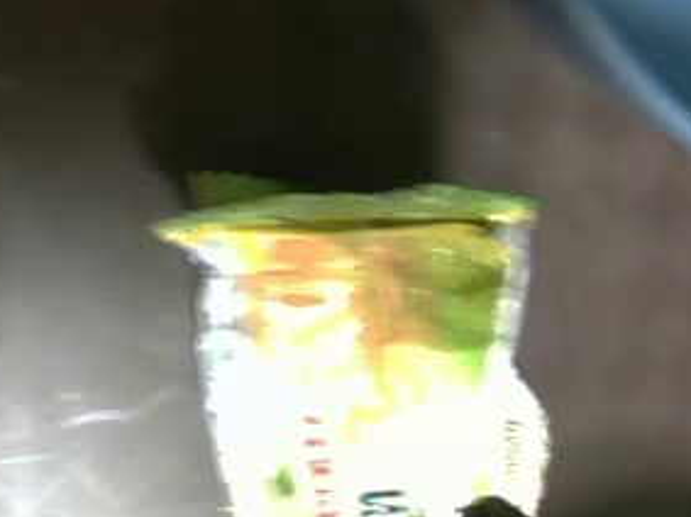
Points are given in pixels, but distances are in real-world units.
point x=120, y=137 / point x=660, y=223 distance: 11.3 centimetres
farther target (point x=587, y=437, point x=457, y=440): Point x=587, y=437
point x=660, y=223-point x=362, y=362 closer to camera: Point x=362, y=362
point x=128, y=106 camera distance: 12.9 centimetres
